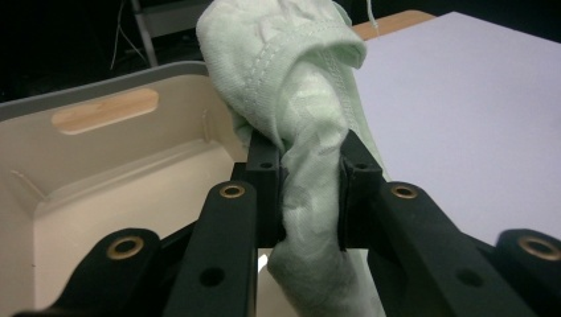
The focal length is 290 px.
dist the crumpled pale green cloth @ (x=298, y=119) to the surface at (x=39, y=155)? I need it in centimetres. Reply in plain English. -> The segment joining the crumpled pale green cloth @ (x=298, y=119) and the surface at (x=39, y=155) has a length of 25.0 centimetres.
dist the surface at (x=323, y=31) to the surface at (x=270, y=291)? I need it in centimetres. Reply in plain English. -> The segment joining the surface at (x=323, y=31) and the surface at (x=270, y=291) has a length of 17.4 centimetres.
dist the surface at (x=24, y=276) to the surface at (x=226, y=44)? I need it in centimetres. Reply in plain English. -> The segment joining the surface at (x=24, y=276) and the surface at (x=226, y=44) has a length of 22.5 centimetres.
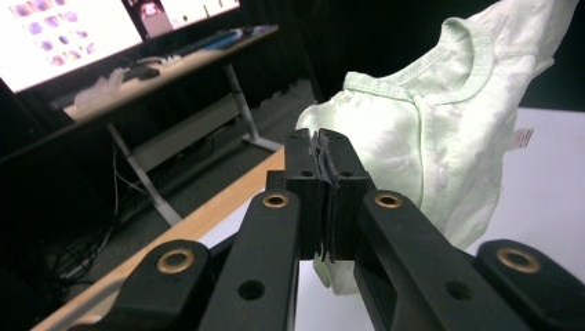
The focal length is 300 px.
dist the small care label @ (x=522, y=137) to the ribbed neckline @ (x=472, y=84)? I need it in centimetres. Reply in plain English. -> The segment joining the small care label @ (x=522, y=137) and the ribbed neckline @ (x=472, y=84) has a length of 39.1 centimetres.
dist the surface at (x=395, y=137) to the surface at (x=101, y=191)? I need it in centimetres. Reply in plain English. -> The segment joining the surface at (x=395, y=137) and the surface at (x=101, y=191) has a length of 182.2 centimetres.
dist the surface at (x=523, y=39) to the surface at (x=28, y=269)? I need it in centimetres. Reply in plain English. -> The segment joining the surface at (x=523, y=39) and the surface at (x=28, y=269) has a length of 197.8 centimetres.
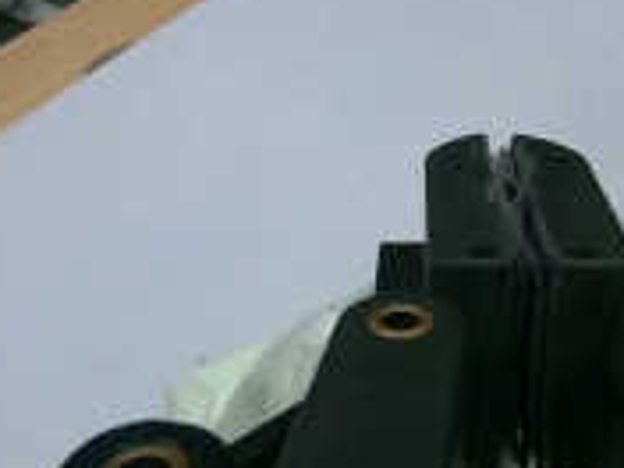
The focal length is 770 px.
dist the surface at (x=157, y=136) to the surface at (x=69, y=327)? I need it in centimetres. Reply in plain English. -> The segment joining the surface at (x=157, y=136) and the surface at (x=69, y=327) has a length of 10.3 centimetres.
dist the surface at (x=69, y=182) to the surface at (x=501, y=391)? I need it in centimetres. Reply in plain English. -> The segment joining the surface at (x=69, y=182) and the surface at (x=501, y=391) has a length of 28.2 centimetres.
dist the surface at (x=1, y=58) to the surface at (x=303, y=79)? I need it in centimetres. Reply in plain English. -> The segment joining the surface at (x=1, y=58) and the surface at (x=303, y=79) has a length of 19.1 centimetres.
